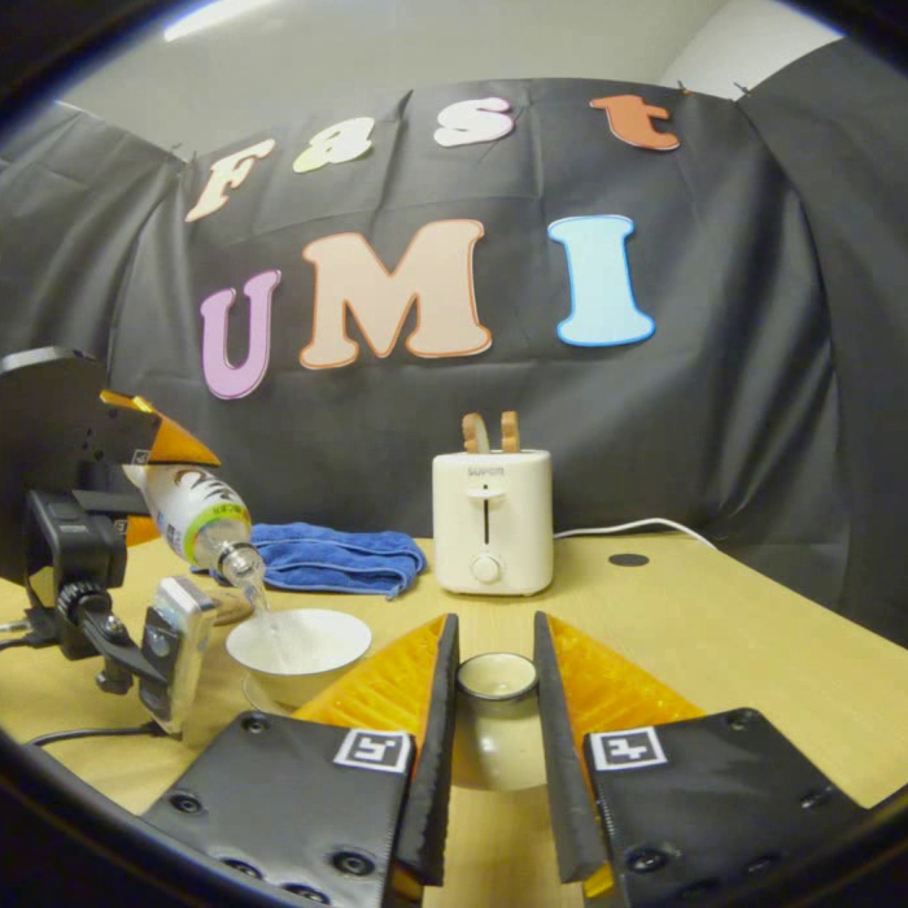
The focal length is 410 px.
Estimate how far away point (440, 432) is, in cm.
80.5
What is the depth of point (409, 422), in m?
0.810
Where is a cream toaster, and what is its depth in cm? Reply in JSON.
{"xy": [492, 518], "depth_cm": 45.0}
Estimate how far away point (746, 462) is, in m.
0.696
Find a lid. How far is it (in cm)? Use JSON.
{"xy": [497, 677], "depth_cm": 11.8}
